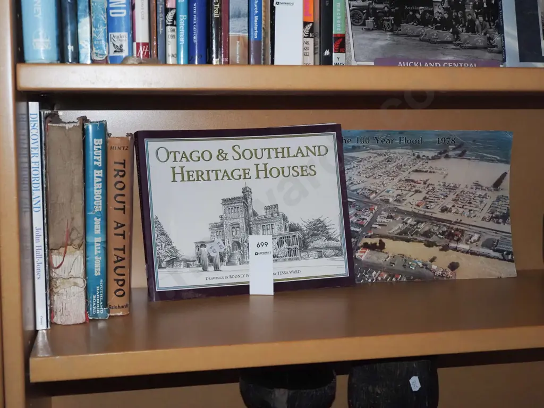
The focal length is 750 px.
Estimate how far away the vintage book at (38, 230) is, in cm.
97.8
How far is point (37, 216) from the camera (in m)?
0.97
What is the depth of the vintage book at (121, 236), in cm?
101.9
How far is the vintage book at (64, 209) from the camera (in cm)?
99.2
